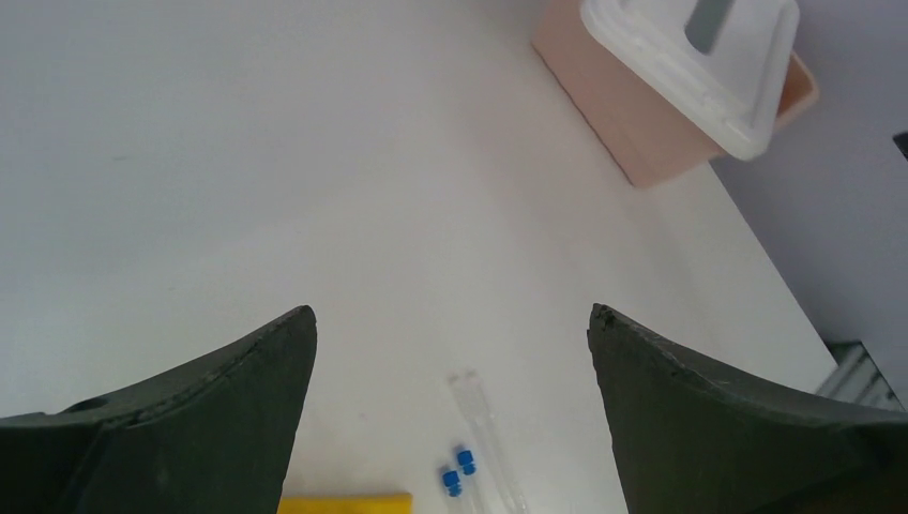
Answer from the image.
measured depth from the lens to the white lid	41.7 cm.
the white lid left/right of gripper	Right.
